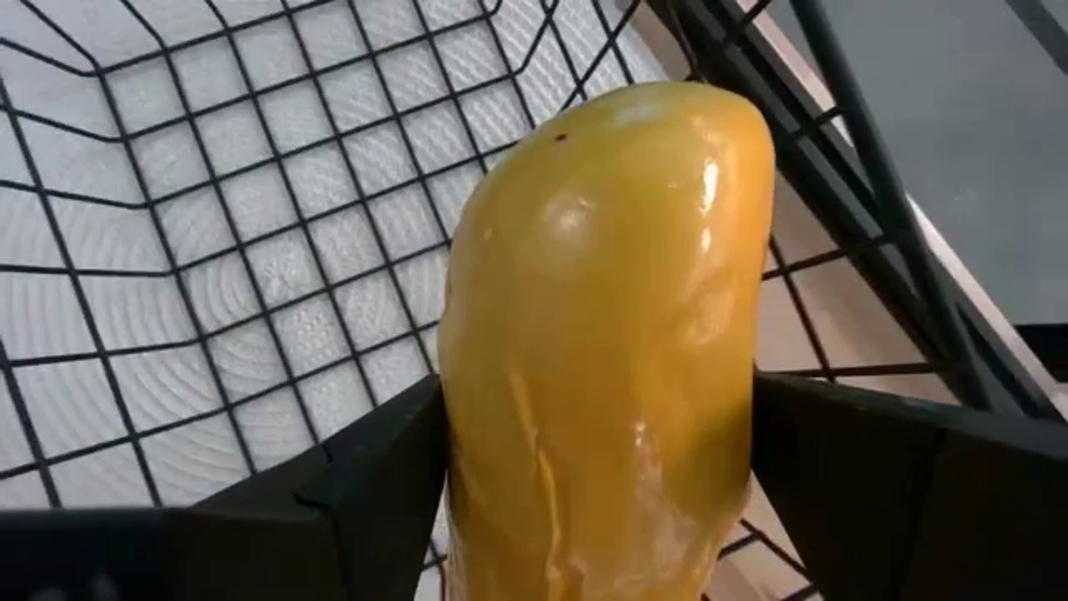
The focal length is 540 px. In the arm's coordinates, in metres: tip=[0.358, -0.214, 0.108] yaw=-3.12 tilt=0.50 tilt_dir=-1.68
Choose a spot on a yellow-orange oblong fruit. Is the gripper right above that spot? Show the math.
Yellow-orange oblong fruit: pixel (603, 318)
Going straight down, the gripper lands at: (593, 394)
Gap right in the picture ≈ -0.005 m
Gap up in the picture ≈ 0.011 m
Picture right, in the arm's axes = (cos(yaw), sin(yaw)) = (cos(-3.12), sin(-3.12)) = (-1.000, -0.022)
Picture up, in the arm's axes = (-sin(yaw), cos(yaw)) = (0.022, -1.000)
Move = gap right * picture right + gap up * picture up = -0.005 * (-1.000, -0.022) + 0.011 * (0.022, -1.000) = (0.005, -0.011) m
New position = tip + move = (0.358, -0.214) + (0.005, -0.011) = (0.363, -0.225) m
Distance to move = sqrt(0.005^2 + (-0.011)^2) = 0.012 m
Lined up (within 0.02 m)? 0.012 < 0.02, so yes
